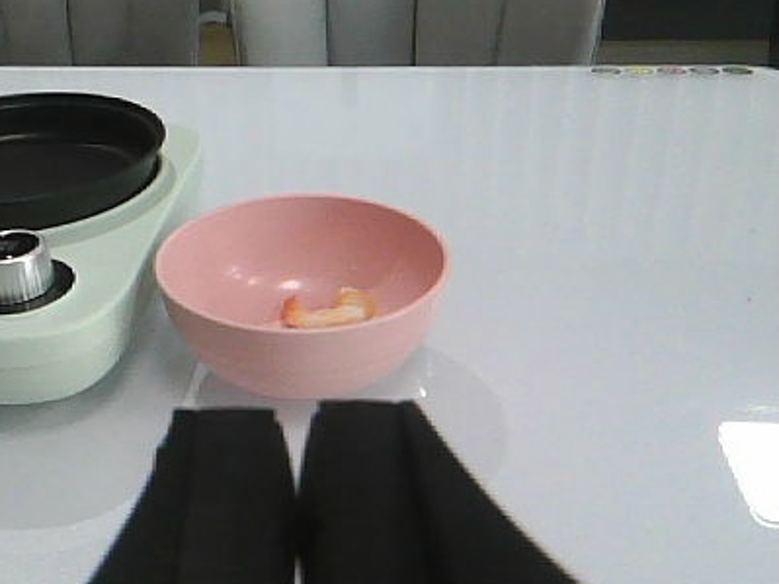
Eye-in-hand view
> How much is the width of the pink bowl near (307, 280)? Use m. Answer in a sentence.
The real-world width of the pink bowl near (307, 280) is close to 0.113 m.
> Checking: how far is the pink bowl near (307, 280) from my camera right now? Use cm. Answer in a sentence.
In camera coordinates, the pink bowl near (307, 280) has a depth of 48.3 cm.
